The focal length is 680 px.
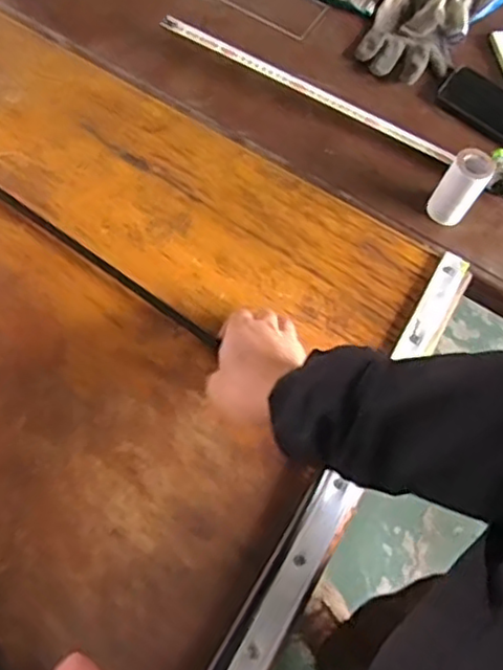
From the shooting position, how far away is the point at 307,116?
817mm

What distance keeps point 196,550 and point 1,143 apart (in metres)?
0.500

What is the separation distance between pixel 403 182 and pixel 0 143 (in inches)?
19.16

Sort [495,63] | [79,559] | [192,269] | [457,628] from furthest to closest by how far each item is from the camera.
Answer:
[495,63] → [192,269] → [79,559] → [457,628]

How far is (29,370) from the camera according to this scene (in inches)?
27.65

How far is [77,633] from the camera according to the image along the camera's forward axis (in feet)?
2.079

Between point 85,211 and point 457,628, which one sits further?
point 85,211

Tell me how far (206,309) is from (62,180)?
0.232m

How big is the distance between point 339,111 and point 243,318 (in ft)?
1.049

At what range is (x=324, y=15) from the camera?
880mm

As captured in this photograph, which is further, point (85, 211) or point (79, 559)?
point (85, 211)

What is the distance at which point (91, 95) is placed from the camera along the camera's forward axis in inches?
31.46

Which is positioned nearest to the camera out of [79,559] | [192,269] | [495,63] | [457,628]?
[457,628]

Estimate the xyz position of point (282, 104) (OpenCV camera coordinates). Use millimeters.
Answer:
(39, -292, 818)

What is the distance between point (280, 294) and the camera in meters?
0.743

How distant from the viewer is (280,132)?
0.827 m

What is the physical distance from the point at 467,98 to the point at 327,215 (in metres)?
0.262

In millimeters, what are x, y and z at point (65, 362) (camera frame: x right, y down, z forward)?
(-189, 24, 703)

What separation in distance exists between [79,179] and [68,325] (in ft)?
0.584

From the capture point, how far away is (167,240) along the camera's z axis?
2.479ft

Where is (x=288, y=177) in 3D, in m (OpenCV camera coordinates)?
(0.045, -0.190, 0.791)

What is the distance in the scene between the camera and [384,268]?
76.3 centimetres

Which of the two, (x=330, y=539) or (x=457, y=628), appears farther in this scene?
(x=330, y=539)
